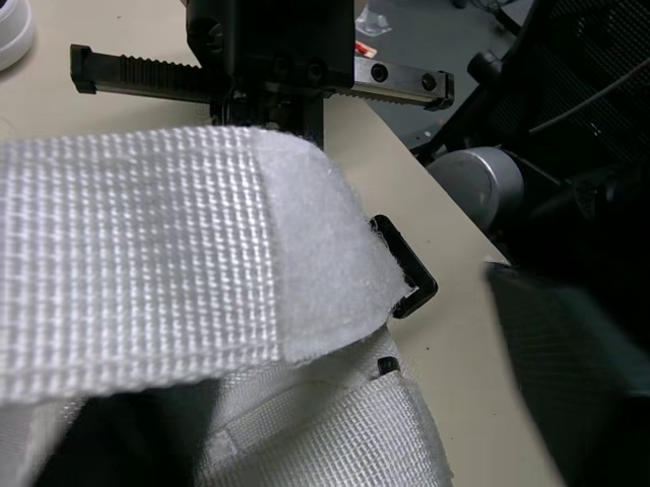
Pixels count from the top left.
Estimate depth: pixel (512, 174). 36.7 cm.
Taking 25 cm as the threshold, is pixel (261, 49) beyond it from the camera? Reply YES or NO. NO.
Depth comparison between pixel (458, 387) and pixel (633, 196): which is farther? Pixel (633, 196).
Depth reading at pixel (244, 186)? 5.4 cm.
